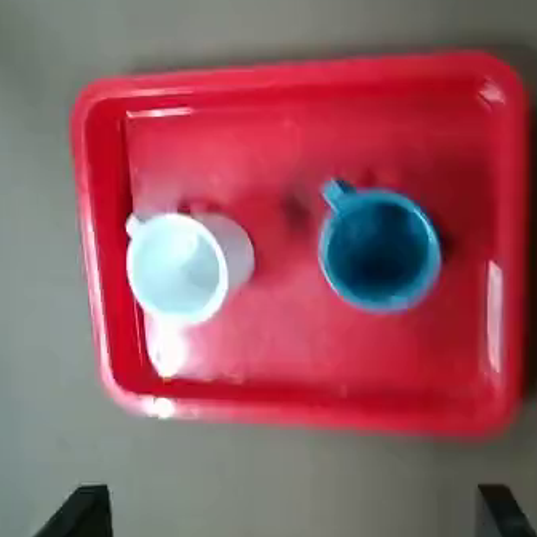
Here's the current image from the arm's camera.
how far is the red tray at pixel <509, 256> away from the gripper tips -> The red tray at pixel <509, 256> lies roughly 29.5 centimetres from the fingertips.
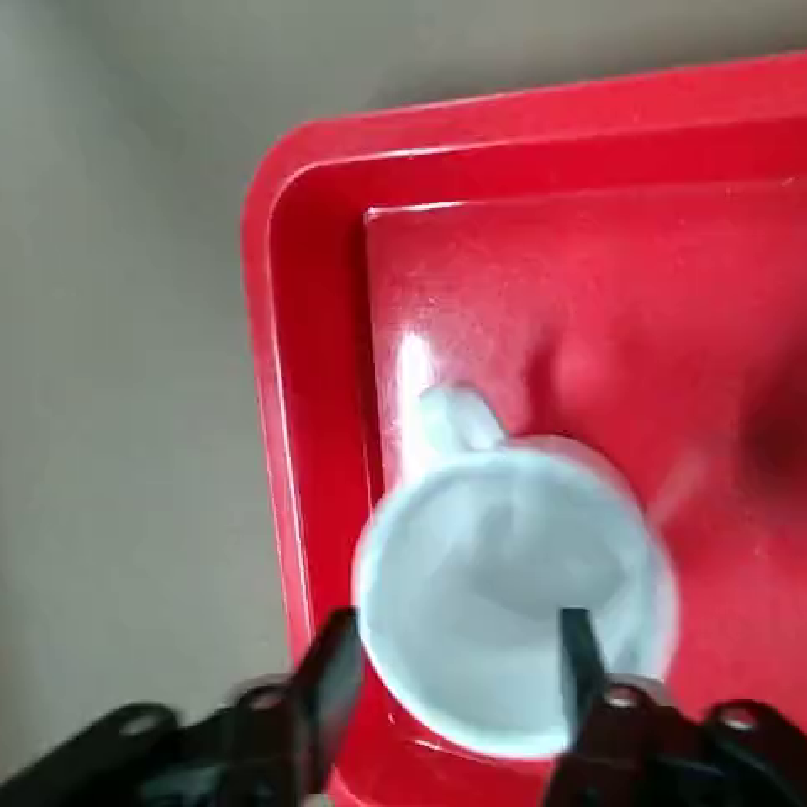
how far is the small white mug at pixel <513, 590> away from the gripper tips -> The small white mug at pixel <513, 590> lies roughly 4.8 centimetres from the fingertips.
